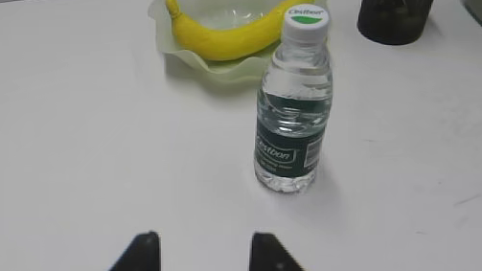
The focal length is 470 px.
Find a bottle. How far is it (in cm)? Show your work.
Location: (293, 104)
Opposite edges: (257, 95), (331, 98)
Span in pixels = sqrt((331 - 257)^2 + (98 - 95)^2) = 74 px
Actual span: about 5.7 cm
Distance = focal length * actual span / span in pixels = 470 * 5.7 / 74 = 36.2 cm
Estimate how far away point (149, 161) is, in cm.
46.6
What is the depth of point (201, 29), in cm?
53.1
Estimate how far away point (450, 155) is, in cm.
45.0
